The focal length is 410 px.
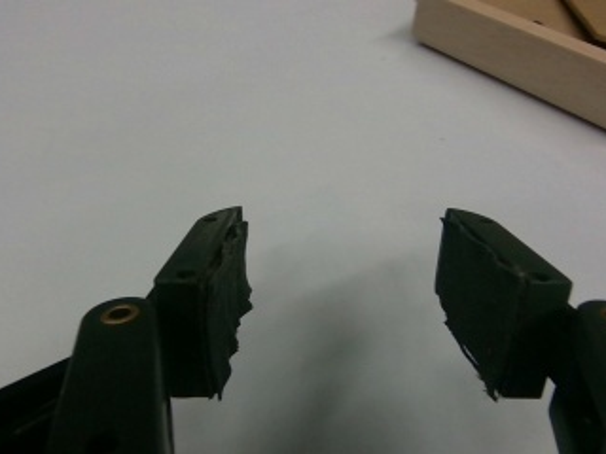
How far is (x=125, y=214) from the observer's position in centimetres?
16.9

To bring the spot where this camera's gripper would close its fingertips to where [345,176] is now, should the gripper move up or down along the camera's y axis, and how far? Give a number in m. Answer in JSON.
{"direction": "up", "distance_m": 0.029}

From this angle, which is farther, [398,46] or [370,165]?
[398,46]

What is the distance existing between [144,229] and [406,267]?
10.3 cm

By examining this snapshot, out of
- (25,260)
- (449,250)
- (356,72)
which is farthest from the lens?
(356,72)

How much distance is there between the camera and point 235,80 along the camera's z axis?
21.8cm

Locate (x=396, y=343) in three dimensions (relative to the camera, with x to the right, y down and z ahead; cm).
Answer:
(3.0, 3.8, 13.3)

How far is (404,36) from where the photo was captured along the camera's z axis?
0.235m

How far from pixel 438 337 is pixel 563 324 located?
67 millimetres

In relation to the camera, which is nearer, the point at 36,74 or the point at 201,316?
the point at 201,316

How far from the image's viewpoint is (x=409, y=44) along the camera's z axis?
0.754 feet

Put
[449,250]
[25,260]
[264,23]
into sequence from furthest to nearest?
[264,23] > [25,260] > [449,250]

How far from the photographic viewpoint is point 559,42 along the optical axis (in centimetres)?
17.5

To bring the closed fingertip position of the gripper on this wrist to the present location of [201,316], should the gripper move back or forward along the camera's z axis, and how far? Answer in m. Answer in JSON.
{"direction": "back", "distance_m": 0.042}

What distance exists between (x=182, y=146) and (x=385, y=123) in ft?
0.313

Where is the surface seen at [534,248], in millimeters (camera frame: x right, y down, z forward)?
(86, 8, 151)

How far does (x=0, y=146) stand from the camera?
0.195m

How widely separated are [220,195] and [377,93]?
0.097 meters

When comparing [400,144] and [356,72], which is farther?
[356,72]

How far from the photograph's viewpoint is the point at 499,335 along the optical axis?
7.6cm

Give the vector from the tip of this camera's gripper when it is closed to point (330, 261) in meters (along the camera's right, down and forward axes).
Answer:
(0.000, 0.005, 0.039)

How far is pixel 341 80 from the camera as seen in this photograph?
0.703ft

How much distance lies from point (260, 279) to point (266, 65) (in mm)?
131

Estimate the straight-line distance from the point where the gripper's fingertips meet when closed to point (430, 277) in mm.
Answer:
50

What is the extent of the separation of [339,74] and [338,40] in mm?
32

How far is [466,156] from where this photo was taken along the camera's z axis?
0.589ft

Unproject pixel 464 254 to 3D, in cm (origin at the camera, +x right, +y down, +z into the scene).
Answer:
(3.5, 0.6, 8.8)
